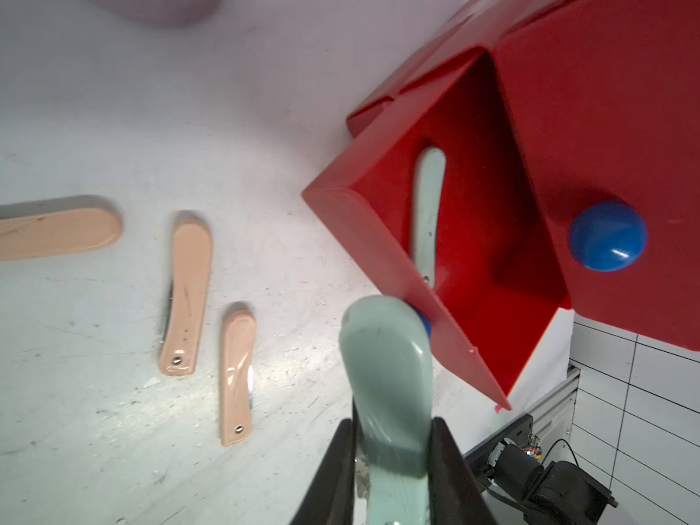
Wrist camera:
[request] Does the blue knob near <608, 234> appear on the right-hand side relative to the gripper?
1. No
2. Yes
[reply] 2. Yes
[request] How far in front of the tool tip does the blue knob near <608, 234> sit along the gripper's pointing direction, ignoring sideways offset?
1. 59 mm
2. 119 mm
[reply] 1. 59 mm
